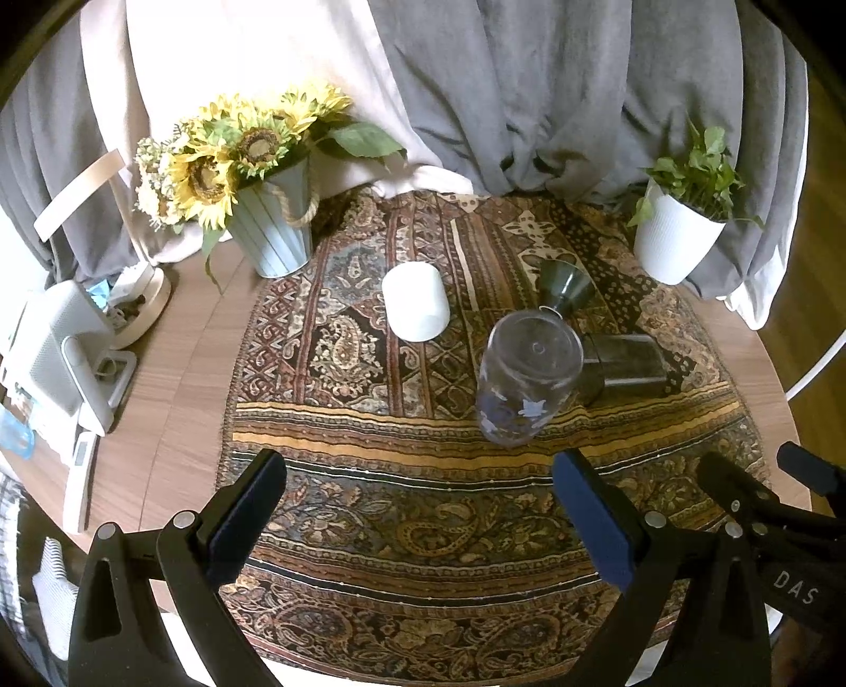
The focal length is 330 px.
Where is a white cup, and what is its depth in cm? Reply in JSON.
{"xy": [412, 287], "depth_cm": 32.5}
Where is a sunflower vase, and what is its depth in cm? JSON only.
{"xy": [274, 247], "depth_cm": 39.2}
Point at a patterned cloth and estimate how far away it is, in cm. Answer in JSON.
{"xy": [418, 551], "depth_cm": 23.5}
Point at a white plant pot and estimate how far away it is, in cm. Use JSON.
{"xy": [671, 242], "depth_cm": 35.2}
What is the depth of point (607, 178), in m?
0.428
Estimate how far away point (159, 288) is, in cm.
41.3
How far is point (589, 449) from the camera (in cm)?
27.6
